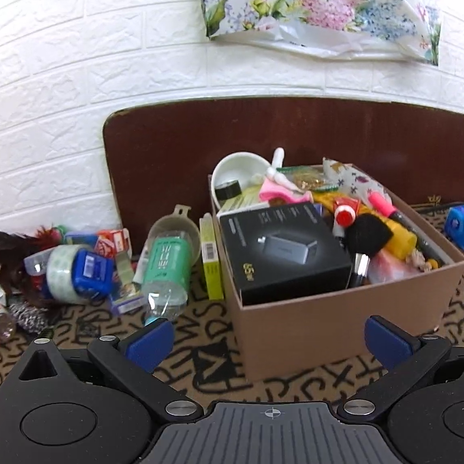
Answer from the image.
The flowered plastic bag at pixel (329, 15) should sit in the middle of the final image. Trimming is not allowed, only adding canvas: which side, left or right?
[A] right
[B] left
[A]

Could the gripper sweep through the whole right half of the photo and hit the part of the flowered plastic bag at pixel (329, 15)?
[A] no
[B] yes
[B]

